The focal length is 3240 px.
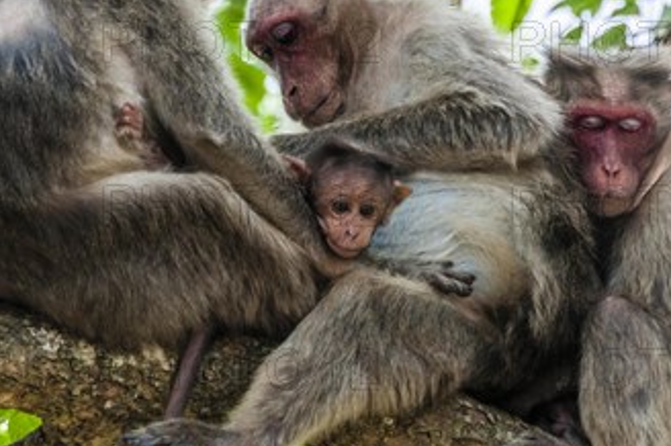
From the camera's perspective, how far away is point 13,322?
9.00 meters

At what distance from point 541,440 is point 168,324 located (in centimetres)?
119

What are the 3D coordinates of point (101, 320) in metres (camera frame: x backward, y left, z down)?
(-9.12, 0.66, 0.27)

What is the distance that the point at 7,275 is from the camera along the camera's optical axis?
9.24 meters

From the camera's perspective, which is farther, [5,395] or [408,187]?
[408,187]

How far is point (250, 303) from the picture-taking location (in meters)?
9.56

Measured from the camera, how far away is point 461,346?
387 inches

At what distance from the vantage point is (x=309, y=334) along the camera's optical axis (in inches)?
371

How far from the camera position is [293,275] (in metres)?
9.69

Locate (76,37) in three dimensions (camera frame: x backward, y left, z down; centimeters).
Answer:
(-956, 76, -55)

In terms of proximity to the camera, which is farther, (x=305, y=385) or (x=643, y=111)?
(x=643, y=111)

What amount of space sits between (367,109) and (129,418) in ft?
8.22

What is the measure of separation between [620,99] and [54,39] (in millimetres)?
2402

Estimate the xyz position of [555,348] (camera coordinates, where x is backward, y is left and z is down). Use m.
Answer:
(-10.38, -0.70, 0.40)

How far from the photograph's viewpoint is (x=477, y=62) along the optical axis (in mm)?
11239

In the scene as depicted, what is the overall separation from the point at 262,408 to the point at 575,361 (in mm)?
1593

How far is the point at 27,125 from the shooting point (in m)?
9.26

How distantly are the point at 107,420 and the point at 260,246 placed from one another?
29.4 inches

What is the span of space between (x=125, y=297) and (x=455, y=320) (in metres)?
1.23

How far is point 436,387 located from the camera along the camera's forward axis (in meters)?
9.54
